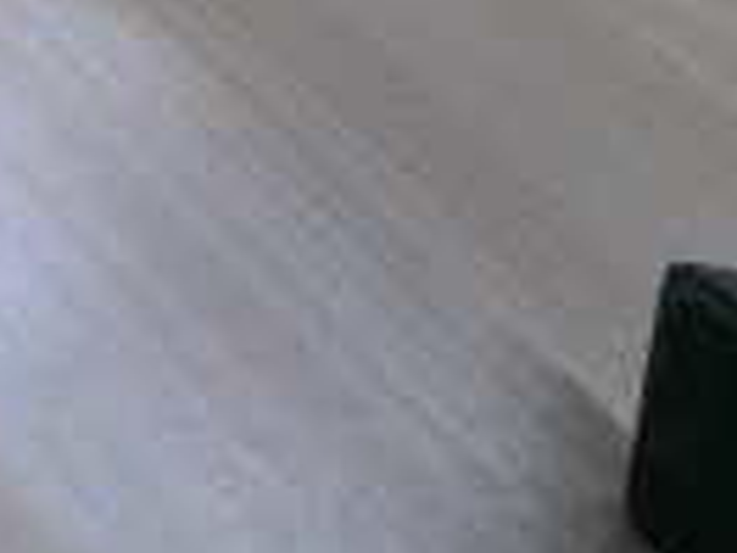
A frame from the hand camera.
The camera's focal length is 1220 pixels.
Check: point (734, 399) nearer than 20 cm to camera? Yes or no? yes
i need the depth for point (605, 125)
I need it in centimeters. 13.2 cm
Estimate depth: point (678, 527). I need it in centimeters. 9.5 cm
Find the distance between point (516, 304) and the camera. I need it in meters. 0.120 m
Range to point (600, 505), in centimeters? 11.2 cm
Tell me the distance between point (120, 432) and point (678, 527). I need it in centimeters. 4.4 cm
